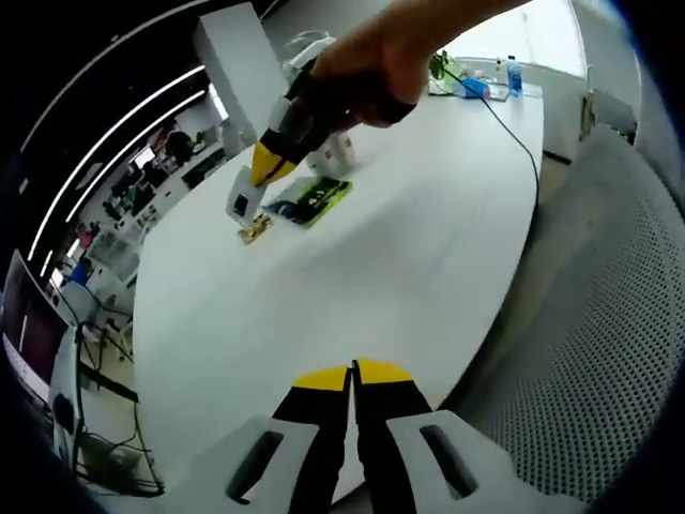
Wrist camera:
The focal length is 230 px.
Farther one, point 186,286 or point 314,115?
It's point 186,286.
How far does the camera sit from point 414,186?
Close to 320 mm.
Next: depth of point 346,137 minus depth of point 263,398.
Something like 195 mm.
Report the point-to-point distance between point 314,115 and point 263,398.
Around 274 mm.
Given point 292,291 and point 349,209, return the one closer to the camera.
Closer: point 292,291
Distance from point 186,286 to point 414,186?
It's about 429 mm.
